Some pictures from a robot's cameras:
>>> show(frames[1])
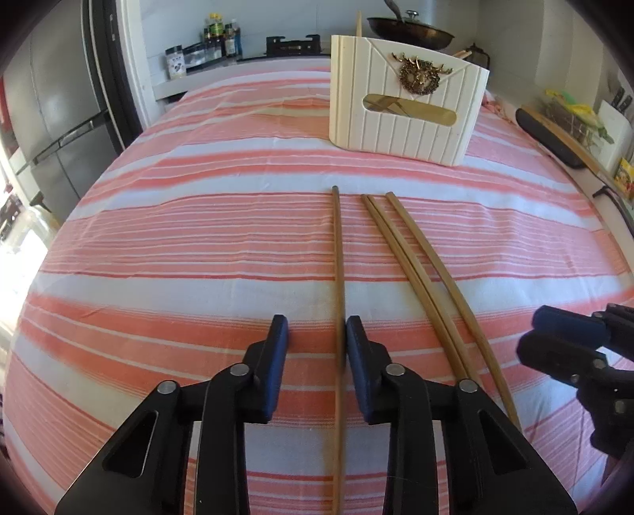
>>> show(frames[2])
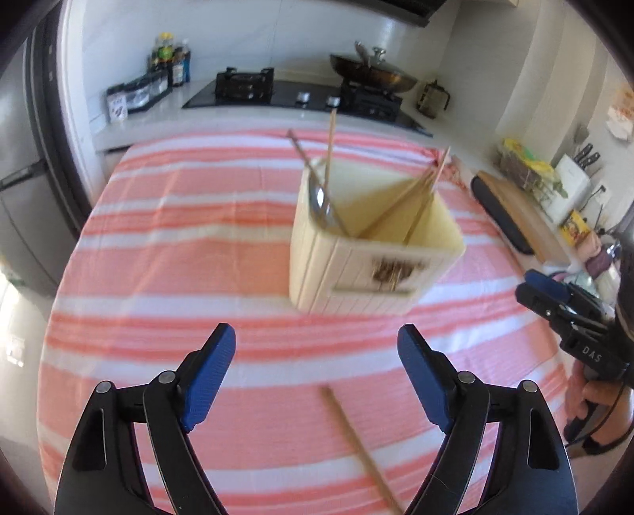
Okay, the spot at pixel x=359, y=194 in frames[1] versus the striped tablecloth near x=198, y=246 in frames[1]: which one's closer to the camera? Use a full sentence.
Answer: Of the spot at pixel x=359, y=194 in frames[1] and the striped tablecloth near x=198, y=246 in frames[1], the lower depth value goes to the striped tablecloth near x=198, y=246 in frames[1].
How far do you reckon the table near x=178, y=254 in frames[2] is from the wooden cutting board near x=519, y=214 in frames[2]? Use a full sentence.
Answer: Going straight from the table near x=178, y=254 in frames[2] to the wooden cutting board near x=519, y=214 in frames[2] covers 69.1 cm.
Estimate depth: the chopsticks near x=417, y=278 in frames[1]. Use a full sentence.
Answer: The estimated depth of the chopsticks near x=417, y=278 in frames[1] from the camera is 13.9 cm.
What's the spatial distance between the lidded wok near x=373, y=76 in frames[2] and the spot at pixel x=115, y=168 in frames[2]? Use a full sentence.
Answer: The Euclidean distance from the lidded wok near x=373, y=76 in frames[2] to the spot at pixel x=115, y=168 in frames[2] measures 72.6 cm.
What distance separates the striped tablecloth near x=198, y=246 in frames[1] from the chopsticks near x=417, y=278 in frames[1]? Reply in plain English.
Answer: Straight-line distance, the striped tablecloth near x=198, y=246 in frames[1] to the chopsticks near x=417, y=278 in frames[1]: 14.5 cm.
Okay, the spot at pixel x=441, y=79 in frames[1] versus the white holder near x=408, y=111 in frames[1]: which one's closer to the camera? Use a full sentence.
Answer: Of the white holder near x=408, y=111 in frames[1] and the spot at pixel x=441, y=79 in frames[1], the one nearer the lens is the spot at pixel x=441, y=79 in frames[1].
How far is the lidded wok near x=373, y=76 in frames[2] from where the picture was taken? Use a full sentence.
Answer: The camera is separated from the lidded wok near x=373, y=76 in frames[2] by 55.4 cm.
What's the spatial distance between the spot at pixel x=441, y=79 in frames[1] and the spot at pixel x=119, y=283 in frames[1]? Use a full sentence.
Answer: The vector from the spot at pixel x=441, y=79 in frames[1] to the spot at pixel x=119, y=283 in frames[1] has a length of 31.6 cm.
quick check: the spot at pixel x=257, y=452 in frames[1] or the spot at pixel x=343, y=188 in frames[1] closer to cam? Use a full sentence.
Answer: Of the spot at pixel x=257, y=452 in frames[1] and the spot at pixel x=343, y=188 in frames[1], the lower depth value goes to the spot at pixel x=257, y=452 in frames[1].
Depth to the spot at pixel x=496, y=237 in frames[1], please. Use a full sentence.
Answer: The range from the camera to the spot at pixel x=496, y=237 in frames[1] is 16.3 cm.
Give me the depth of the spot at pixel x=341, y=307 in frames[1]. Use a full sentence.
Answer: From where the picture was taken, the spot at pixel x=341, y=307 in frames[1] is about 13.1 cm away.
